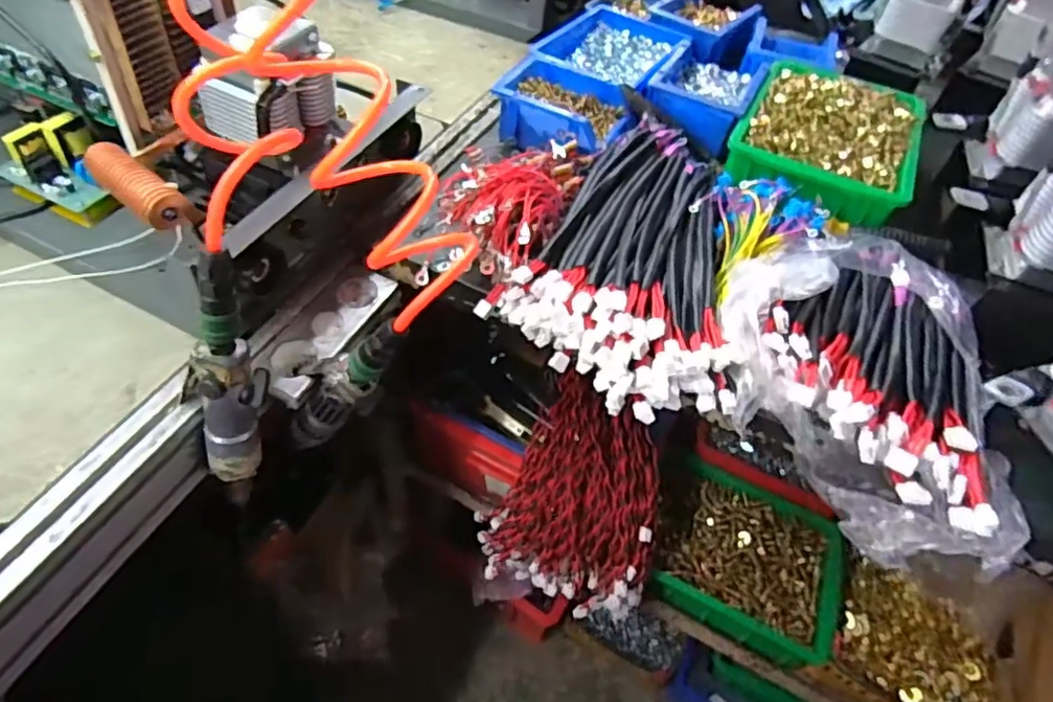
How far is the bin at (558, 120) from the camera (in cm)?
73.3
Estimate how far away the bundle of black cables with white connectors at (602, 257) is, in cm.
59.5
